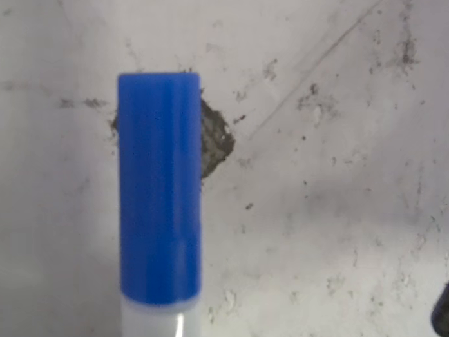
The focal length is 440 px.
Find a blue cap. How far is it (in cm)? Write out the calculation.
Location: (170, 259)
Opposite edges: (120, 189), (200, 188)
Size in pixels = √((200 − 120)² + (189 − 188)²) = 80 px
True size ≈ 1.2 cm
Depth = focal length × true size ÷ size in pixels = 440 × 1.2 ÷ 80 = 6.6 cm
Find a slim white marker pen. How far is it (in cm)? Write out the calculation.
Location: (165, 302)
Opposite edges: (122, 302), (198, 302)
Size in pixels = 198 − 122 = 76 px
True size ≈ 1.2 cm
Depth = focal length × true size ÷ size in pixels = 440 × 1.2 ÷ 76 = 6.9 cm
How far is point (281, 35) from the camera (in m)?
0.12
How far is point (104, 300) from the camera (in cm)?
9.6
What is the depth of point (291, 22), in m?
0.12
